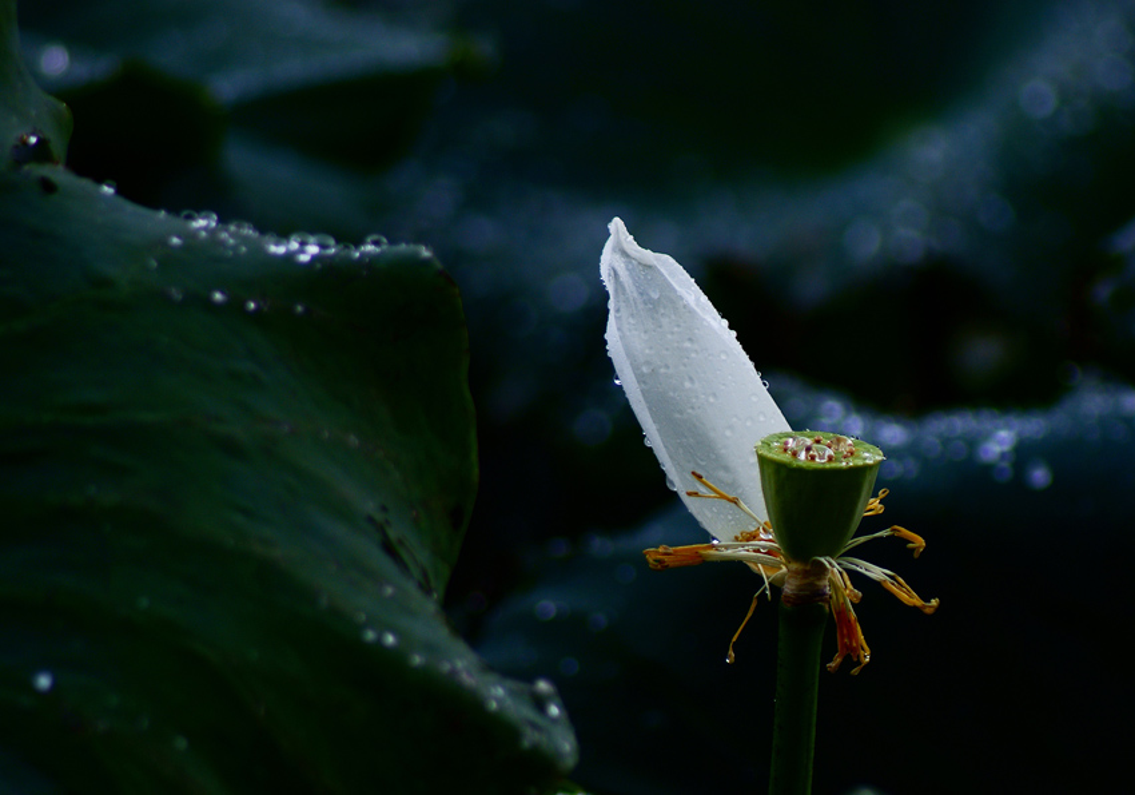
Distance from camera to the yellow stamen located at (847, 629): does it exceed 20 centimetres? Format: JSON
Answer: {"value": true}
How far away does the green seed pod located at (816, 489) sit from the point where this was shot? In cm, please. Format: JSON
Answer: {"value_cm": 32.9}
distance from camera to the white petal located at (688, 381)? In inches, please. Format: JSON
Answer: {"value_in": 14.2}
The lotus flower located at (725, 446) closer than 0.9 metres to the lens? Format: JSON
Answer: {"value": true}
